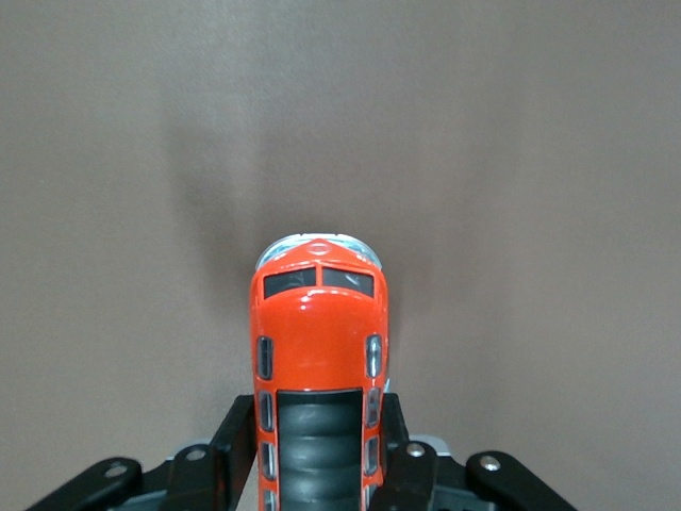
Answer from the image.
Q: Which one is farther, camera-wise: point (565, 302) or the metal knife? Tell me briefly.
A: The camera can't see the metal knife from here.
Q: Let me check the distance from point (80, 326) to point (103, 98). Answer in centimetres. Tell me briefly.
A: As the crow flies, point (80, 326) to point (103, 98) is 9.2 cm.
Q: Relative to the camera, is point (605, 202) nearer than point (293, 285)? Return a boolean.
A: False
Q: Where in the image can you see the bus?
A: (317, 363)
